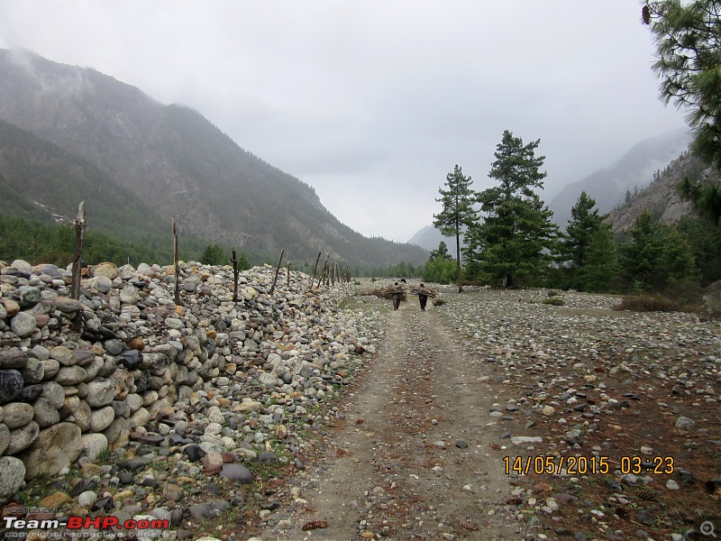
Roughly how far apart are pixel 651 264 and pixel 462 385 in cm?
3628

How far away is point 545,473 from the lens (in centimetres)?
466

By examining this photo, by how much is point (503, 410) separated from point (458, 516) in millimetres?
3296

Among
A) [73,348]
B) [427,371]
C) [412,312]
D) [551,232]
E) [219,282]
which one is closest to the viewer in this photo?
[73,348]

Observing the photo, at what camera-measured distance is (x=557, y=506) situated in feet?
12.9

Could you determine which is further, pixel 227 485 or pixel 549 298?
pixel 549 298

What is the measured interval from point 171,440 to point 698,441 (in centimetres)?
749

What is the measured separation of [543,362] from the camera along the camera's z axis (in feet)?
31.0

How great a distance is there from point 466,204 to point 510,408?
96.7 ft

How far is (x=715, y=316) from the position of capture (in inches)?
621

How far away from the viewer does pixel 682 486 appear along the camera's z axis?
13.2ft

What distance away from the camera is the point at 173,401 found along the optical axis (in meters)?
6.80

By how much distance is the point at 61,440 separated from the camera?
454 centimetres

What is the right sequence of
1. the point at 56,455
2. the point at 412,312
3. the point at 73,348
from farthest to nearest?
the point at 412,312 → the point at 73,348 → the point at 56,455

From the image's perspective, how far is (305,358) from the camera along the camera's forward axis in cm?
1013

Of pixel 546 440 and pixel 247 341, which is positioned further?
pixel 247 341

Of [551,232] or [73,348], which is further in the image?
[551,232]

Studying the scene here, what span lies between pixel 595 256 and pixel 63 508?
42377 mm

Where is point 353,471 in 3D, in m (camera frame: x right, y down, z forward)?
(-0.10, 2.82, 5.10)

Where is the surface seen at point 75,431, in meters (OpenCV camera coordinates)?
(-3.72, 2.10, 4.72)

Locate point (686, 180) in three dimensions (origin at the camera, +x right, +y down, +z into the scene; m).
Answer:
(8.35, -2.30, 9.29)

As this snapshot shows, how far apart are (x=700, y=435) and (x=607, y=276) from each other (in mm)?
36978

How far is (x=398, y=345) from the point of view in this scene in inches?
529
